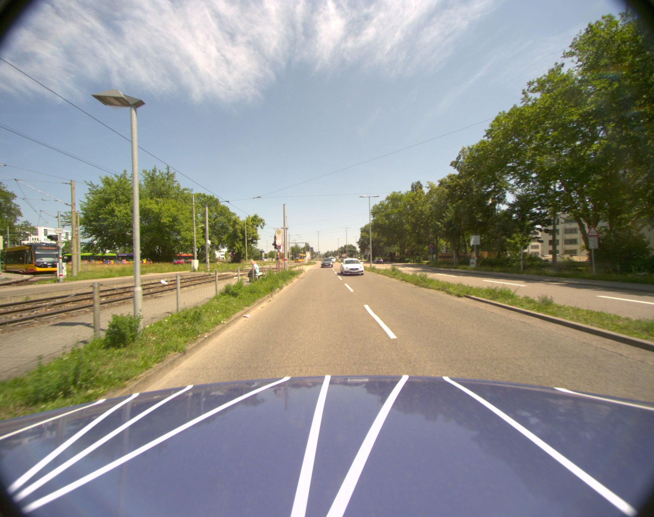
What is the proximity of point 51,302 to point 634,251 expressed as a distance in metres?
32.7

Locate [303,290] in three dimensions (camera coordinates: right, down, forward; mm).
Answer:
(-1291, 1541, 12158)

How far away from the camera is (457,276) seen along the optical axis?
660 inches

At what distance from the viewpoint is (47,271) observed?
24785 mm

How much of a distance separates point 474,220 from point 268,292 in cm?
2934

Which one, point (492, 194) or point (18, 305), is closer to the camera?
point (18, 305)

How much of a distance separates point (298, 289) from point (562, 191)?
21094 millimetres

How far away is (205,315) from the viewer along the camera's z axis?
5.73 meters

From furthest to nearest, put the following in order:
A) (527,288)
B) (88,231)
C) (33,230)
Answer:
(33,230) → (88,231) → (527,288)

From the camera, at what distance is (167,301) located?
7879mm

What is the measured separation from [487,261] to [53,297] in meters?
36.7

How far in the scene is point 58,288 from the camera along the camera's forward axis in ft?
39.2

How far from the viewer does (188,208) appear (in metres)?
50.3

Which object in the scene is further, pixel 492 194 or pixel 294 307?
pixel 492 194

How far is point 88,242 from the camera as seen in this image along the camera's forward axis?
43766mm

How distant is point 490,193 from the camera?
2699 cm

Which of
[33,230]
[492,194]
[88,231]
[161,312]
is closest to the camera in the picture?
[161,312]

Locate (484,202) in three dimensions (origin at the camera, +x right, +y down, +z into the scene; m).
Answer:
(18.42, -6.94, 27.08)

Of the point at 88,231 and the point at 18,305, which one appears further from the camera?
the point at 88,231

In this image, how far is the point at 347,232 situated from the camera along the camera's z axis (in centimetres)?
5533

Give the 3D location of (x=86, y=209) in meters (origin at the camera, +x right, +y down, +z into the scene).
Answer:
(-44.84, -9.55, 42.68)

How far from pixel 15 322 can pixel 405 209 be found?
2340 inches

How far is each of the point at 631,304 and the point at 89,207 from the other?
206 feet
